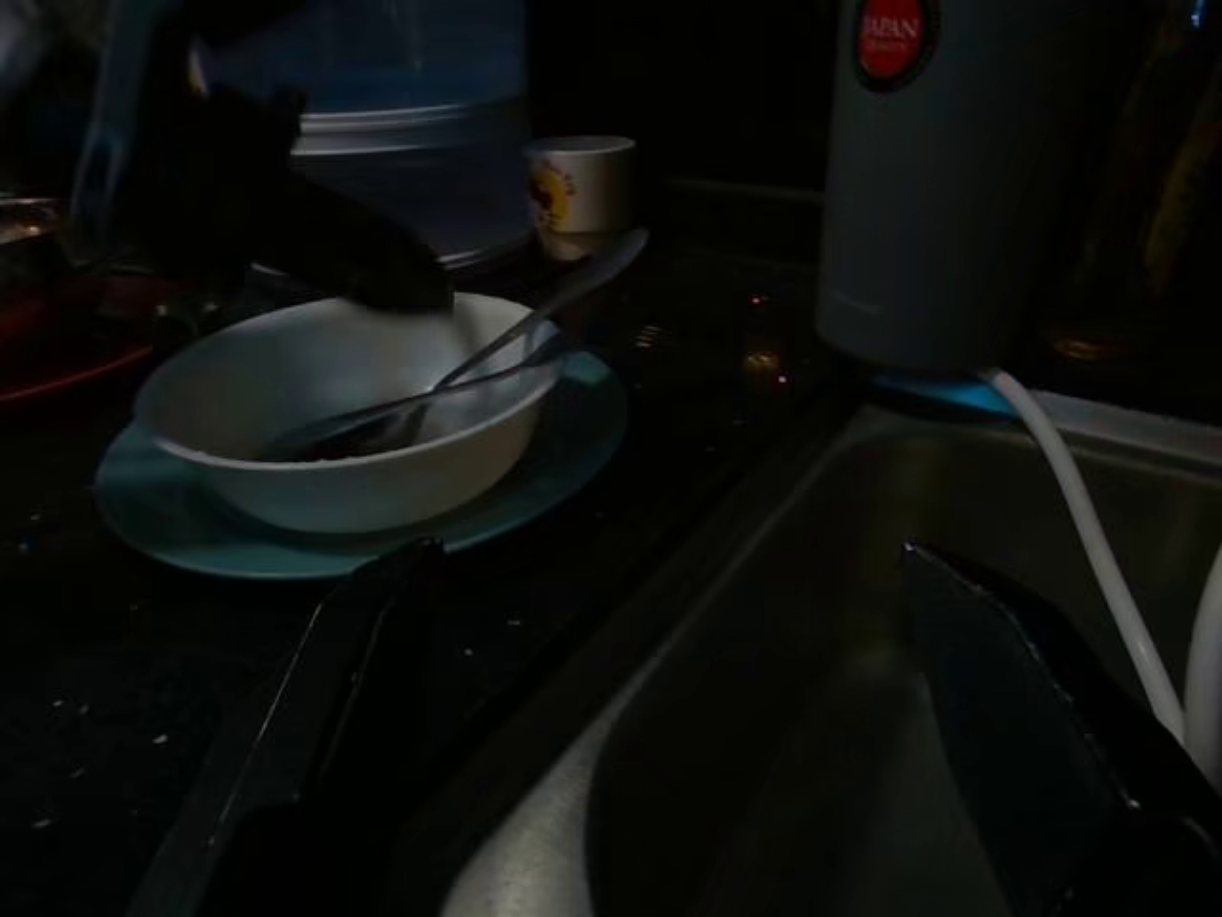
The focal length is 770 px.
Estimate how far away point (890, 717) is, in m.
0.45
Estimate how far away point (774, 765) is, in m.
0.40
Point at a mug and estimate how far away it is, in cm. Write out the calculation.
Position in the image: (577, 191)
Endpoints: (533, 201), (634, 194)
Size in the image = sqrt((634 - 533)^2 + (201 - 194)^2) = 101 px
Physical size: about 7.6 cm
Distance = focal length * physical size / size in the image = 770 * 7.6 / 101 = 57.9 cm
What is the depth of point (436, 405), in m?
0.32
